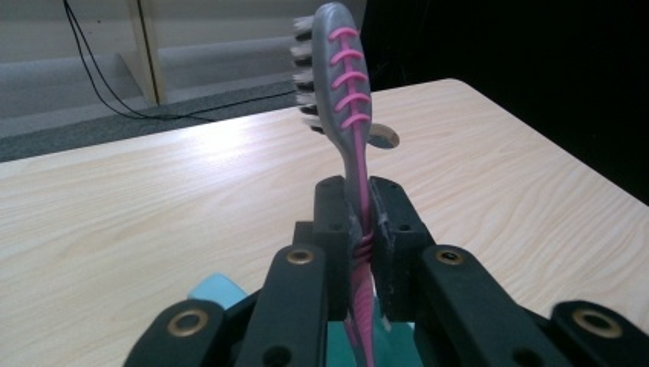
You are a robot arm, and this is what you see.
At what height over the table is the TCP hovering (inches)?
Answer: 5.8 inches
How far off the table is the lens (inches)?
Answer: 9.1 inches
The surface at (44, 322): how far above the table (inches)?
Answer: 0.0 inches
